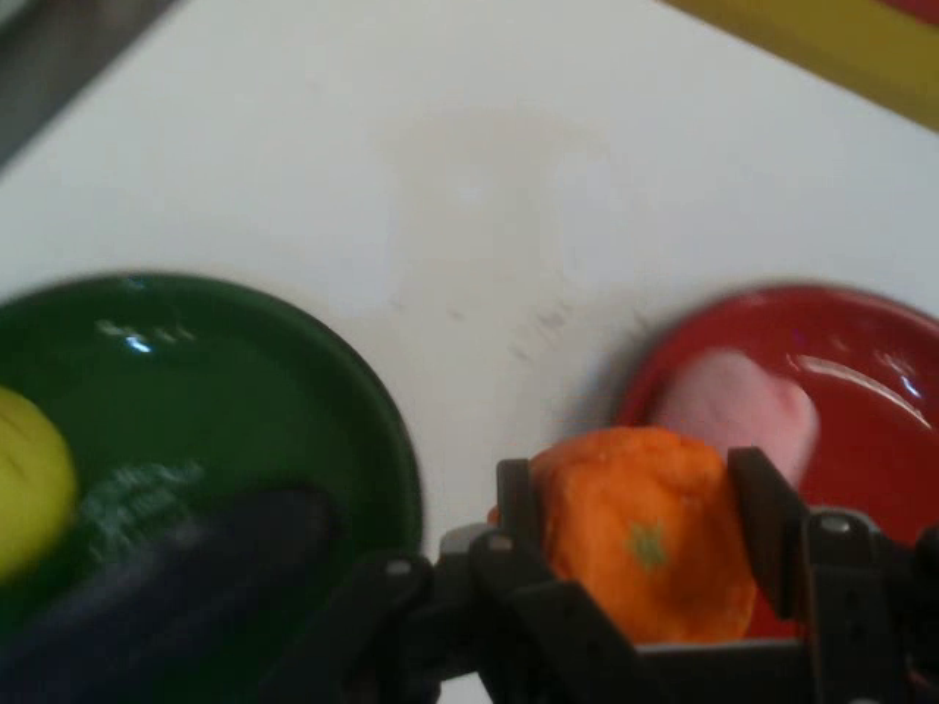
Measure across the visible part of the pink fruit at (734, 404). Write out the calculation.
True size ≈ 6.2 cm
Endpoints: (675, 376), (814, 442)
Apparent size = √((814 − 675)² + (442 − 376)²) = 154 px
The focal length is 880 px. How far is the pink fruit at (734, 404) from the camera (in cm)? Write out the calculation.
Depth = focal length × true size / apparent size = 880 × 6.2 / 154 = 35.4 cm
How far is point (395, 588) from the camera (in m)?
0.126
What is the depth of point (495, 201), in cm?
46.8
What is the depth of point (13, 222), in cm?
40.8
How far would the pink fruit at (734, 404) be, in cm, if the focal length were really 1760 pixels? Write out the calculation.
Depth = focal length × true size / apparent size = 1760 × 6.2 / 154 = 70.9 cm
